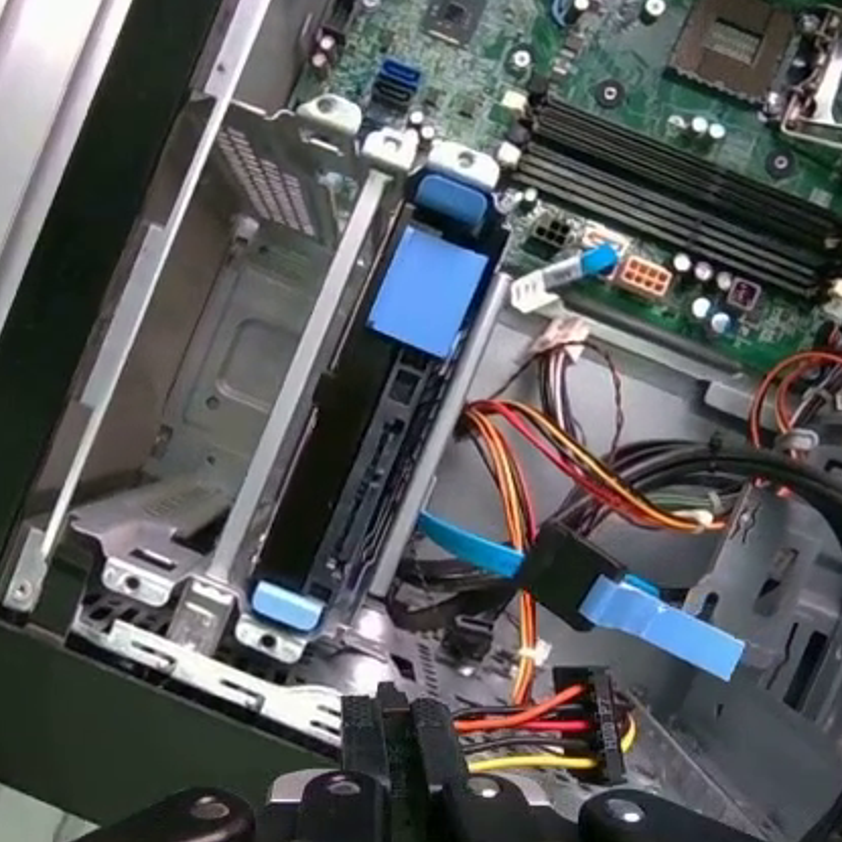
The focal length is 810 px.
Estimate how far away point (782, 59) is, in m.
0.323
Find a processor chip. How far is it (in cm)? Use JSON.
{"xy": [735, 37], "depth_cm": 32.4}
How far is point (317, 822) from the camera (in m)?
0.100
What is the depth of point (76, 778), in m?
0.182
